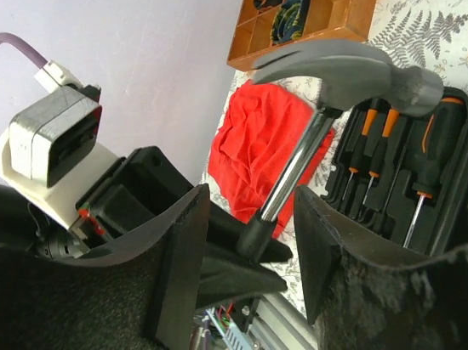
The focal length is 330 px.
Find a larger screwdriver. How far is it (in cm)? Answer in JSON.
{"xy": [447, 121], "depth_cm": 31.0}
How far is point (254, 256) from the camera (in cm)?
20.3
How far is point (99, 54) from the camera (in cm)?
69.2
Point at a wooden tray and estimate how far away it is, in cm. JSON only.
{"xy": [337, 14], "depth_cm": 52.9}
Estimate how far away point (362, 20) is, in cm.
46.0
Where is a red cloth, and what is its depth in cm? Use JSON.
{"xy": [267, 120], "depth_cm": 57.5}
